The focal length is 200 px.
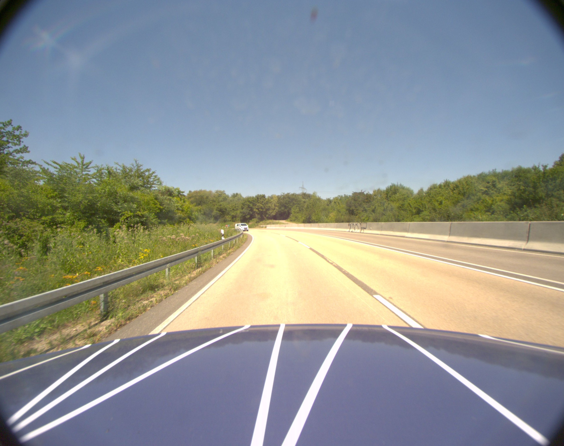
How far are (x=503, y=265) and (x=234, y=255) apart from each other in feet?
35.1

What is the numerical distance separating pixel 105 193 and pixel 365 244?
17.7m

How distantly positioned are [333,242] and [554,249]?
31.4 feet

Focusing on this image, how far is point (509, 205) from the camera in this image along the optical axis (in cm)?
2550

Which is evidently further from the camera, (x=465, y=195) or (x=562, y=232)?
(x=465, y=195)

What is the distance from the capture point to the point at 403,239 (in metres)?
14.8

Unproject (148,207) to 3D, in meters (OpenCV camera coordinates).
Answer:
(-12.43, -1.60, 18.29)

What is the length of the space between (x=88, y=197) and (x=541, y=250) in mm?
22172

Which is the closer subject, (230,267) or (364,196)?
(230,267)

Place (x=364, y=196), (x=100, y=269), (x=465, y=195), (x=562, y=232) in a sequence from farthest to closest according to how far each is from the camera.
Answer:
(x=364, y=196)
(x=465, y=195)
(x=562, y=232)
(x=100, y=269)

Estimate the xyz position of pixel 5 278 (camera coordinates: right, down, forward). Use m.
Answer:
(-4.82, 0.92, 3.44)

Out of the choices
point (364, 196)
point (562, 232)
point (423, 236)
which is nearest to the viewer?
point (562, 232)

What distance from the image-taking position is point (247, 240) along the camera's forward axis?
68.1ft

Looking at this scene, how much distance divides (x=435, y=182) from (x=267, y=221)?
49045 millimetres

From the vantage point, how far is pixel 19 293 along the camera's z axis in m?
3.85

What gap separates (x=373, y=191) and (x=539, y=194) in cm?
4051

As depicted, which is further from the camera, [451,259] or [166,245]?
[166,245]

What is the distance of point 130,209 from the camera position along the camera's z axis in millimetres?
13825

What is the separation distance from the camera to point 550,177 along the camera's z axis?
69.8 feet

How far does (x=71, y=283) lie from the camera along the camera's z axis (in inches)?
186

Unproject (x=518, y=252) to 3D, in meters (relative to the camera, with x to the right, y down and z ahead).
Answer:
(9.63, 1.14, 8.11)

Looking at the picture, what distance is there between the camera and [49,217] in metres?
10.8

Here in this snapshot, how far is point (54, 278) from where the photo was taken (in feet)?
14.1
